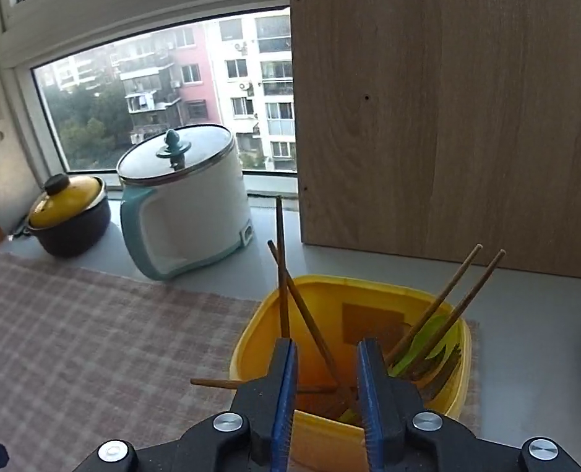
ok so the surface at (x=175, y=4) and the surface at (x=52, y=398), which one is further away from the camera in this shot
the surface at (x=175, y=4)
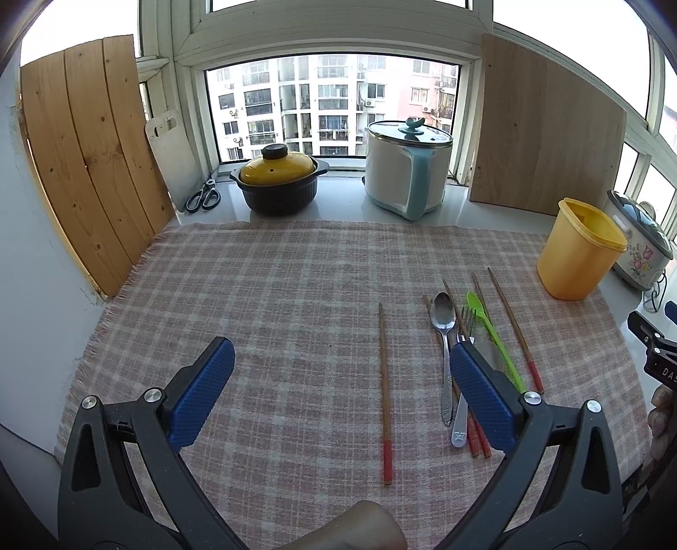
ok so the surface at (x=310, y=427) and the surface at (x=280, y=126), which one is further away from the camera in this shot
the surface at (x=280, y=126)
